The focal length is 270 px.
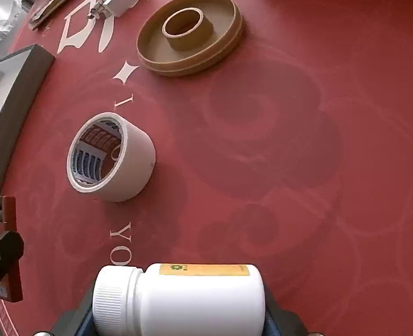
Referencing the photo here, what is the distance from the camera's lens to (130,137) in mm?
146

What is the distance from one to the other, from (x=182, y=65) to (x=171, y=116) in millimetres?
35

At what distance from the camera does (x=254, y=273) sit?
92mm

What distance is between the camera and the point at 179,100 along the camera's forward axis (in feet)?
0.58

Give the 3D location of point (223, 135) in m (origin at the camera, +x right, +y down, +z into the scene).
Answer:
(0.010, -0.019, 0.155)

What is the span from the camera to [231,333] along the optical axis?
0.257ft

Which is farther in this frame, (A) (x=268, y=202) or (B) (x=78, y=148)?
(B) (x=78, y=148)

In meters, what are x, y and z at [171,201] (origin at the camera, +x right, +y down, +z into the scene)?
(-0.020, 0.019, 0.154)

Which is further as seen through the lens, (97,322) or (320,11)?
(320,11)

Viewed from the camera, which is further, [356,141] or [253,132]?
[253,132]

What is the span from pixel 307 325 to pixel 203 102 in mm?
138

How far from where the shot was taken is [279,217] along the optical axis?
0.13 metres

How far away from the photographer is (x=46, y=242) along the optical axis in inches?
7.42

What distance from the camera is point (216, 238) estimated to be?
137mm

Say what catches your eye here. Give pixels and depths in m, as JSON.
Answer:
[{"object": "white pill bottle", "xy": [185, 306], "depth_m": 0.080}]

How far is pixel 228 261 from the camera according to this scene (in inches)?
5.18

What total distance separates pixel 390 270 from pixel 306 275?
43 mm
